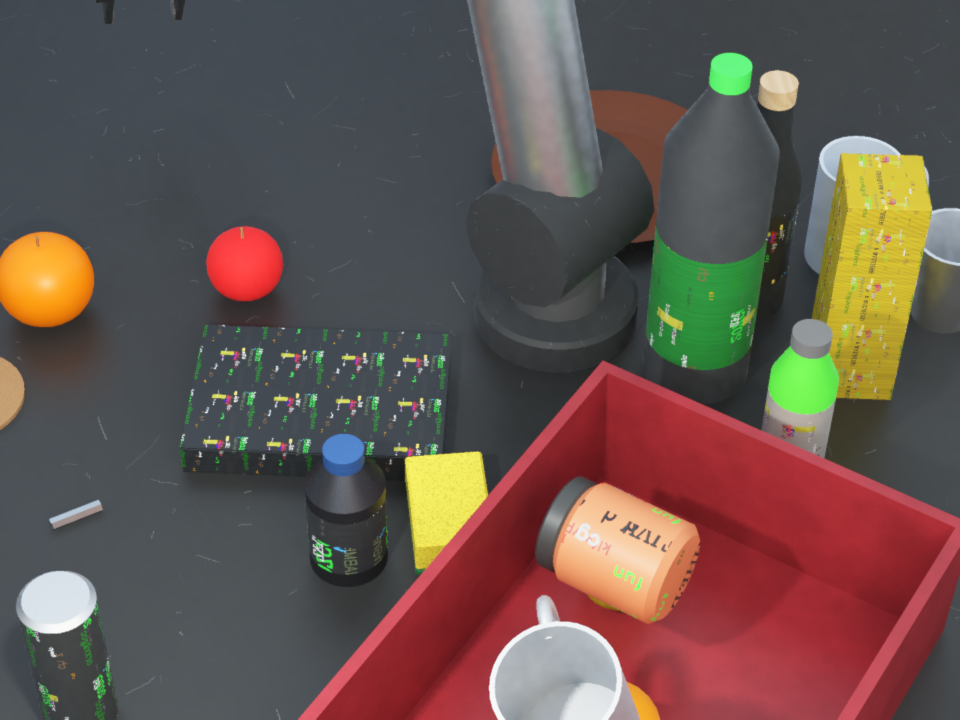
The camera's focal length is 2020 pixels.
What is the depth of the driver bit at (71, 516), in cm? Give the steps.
Real size ≈ 4.2 cm
Endpoints: (50, 525), (101, 505)
Size in the image = √((101 - 50)² + (525 - 505)²) = 55 px
Distance = focal length · real size / size in the image = 2020 · 4.2 / 55 = 154.3 cm
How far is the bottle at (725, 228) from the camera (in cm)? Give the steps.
Real size ≈ 8.6 cm
Endpoints: (657, 219), (767, 235)
Size in the image = √((767 - 657)² + (235 - 219)²) = 111 px
Distance = focal length · real size / size in the image = 2020 · 8.6 / 111 = 156.5 cm
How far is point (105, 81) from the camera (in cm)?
196.6
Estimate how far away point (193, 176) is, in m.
1.864
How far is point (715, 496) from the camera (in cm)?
153.5
